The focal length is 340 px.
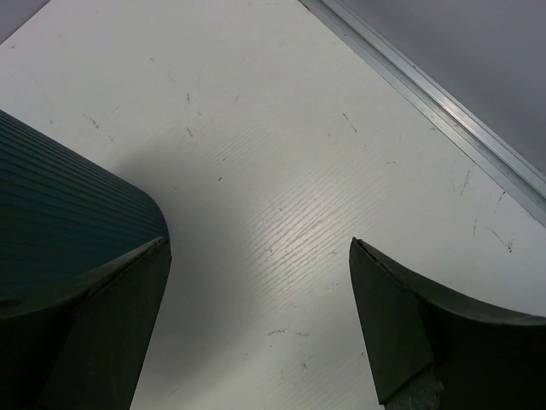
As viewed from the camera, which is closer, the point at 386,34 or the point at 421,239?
the point at 421,239

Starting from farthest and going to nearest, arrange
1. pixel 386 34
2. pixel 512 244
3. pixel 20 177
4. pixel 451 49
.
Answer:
pixel 386 34
pixel 451 49
pixel 512 244
pixel 20 177

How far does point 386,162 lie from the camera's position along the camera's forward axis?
308mm

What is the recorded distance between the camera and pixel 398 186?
30.1cm

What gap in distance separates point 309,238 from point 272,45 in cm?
21.8

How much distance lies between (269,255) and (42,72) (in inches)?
16.12

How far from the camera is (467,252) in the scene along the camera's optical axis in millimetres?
275

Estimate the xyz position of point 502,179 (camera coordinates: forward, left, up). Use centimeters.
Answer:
(29.1, -20.1, 2.7)

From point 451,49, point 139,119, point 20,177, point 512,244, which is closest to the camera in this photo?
point 20,177

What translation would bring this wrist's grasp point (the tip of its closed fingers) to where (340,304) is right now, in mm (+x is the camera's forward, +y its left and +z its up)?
(142, -65, -66)

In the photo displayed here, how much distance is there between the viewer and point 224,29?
38.8 cm

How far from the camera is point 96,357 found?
8.9 cm

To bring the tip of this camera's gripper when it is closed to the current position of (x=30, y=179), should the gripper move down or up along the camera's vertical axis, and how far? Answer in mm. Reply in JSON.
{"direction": "up", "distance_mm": 36}

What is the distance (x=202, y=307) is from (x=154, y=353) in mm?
67

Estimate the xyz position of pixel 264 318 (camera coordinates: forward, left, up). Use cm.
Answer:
(30.5, 0.8, -9.9)

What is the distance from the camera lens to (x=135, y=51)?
416 mm

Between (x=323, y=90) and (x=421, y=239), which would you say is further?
(x=323, y=90)

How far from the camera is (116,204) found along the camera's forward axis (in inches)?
11.85

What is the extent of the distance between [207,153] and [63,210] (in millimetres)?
159

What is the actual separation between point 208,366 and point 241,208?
151 mm

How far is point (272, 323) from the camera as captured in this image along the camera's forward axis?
30.2 cm

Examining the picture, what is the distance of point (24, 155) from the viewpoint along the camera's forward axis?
0.211 m

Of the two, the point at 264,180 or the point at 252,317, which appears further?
the point at 264,180

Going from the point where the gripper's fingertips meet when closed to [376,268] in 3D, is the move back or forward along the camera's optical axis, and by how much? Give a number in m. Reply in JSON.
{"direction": "back", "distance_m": 0.037}

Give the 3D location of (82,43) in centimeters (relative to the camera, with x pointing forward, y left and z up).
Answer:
(44.2, 25.6, 22.2)

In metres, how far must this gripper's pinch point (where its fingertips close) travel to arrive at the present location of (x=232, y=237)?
0.184

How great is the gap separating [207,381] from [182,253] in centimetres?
12.3
